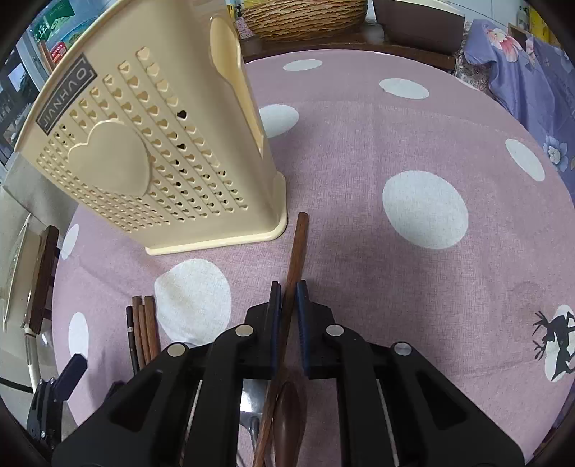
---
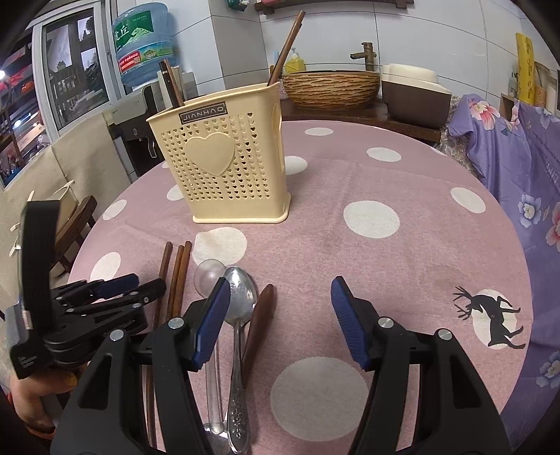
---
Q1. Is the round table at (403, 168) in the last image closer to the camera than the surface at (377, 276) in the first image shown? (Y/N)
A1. N.

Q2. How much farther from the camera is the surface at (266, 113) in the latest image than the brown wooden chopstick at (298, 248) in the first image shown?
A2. 34 mm.

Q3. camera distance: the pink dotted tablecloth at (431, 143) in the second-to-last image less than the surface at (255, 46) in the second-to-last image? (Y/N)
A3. Y.

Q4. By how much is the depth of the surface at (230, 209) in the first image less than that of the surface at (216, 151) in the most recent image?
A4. 79 mm.

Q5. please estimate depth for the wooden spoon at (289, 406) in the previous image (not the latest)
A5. 88 mm.

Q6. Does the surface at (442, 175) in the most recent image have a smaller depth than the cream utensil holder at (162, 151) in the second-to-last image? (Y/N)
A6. N.

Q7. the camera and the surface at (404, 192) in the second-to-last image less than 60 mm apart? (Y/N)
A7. N.

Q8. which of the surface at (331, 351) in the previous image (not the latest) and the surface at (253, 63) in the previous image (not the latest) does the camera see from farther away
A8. The surface at (253, 63) in the previous image (not the latest).

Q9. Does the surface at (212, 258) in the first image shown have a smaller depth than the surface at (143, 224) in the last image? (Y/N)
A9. Y.

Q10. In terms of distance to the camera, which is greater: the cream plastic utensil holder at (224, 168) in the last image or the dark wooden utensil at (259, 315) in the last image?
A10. The cream plastic utensil holder.

